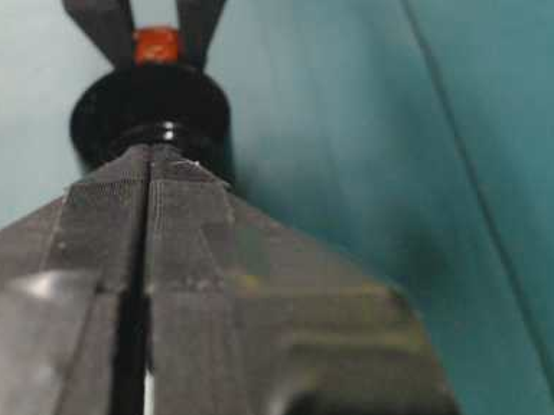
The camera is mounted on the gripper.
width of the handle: 0.9 inches.
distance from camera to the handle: 16.7 inches.
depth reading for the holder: 17.1 inches.
